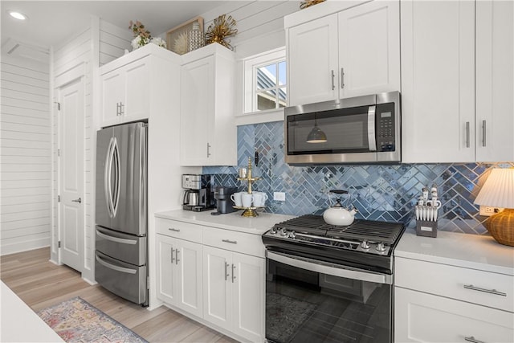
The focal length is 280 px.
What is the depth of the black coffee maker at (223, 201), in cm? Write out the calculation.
Endpoints: (224, 186), (224, 214)
True size ≈ 26.5 cm
Size in pixels = 214 − 186 = 28 px
Depth = focal length × true size ÷ size in pixels = 280 × 26.5 ÷ 28 = 265.0 cm
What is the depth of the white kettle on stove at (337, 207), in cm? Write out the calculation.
Endpoints: (339, 189), (339, 226)
True size ≈ 25.0 cm
Size in pixels = 226 − 189 = 37 px
Depth = focal length × true size ÷ size in pixels = 280 × 25.0 ÷ 37 = 189.2 cm
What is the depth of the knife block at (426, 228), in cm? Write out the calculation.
Endpoints: (415, 228), (437, 228)
True size ≈ 13.3 cm
Size in pixels = 437 − 415 = 22 px
Depth = focal length × true size ÷ size in pixels = 280 × 13.3 ÷ 22 = 169.3 cm
